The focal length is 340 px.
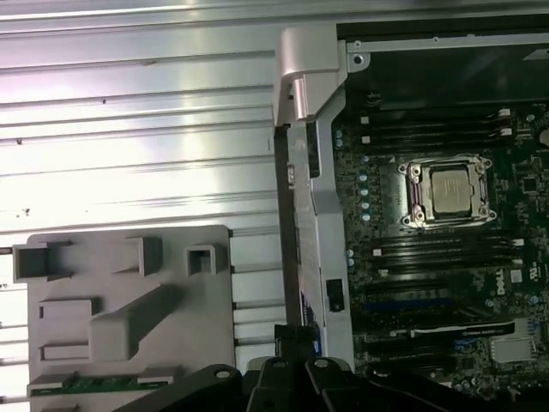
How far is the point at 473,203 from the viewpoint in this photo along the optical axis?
356mm

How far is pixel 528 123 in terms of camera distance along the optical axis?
368 mm

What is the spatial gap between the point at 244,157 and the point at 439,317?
0.25 m

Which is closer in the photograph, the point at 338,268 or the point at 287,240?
the point at 338,268

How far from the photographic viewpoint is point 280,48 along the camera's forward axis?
8.69 inches

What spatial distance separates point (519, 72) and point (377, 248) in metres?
0.20

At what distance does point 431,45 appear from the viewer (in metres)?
0.21

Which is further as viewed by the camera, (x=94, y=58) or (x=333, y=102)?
(x=94, y=58)

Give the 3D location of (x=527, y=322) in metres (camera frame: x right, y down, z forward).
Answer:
(0.268, 0.119, 0.355)

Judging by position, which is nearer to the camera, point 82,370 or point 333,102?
point 333,102

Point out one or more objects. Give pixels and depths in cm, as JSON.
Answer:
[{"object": "grey holder", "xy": [129, 292], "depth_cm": 36.1}]

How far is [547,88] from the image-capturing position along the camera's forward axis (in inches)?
13.27

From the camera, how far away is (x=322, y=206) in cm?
21.1

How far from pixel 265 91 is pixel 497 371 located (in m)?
0.39

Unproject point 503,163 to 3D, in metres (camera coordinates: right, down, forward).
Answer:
(0.249, -0.051, 0.365)

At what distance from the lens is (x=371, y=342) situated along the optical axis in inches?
13.96

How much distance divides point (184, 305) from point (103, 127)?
21.7 cm

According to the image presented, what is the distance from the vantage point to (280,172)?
1.172 feet
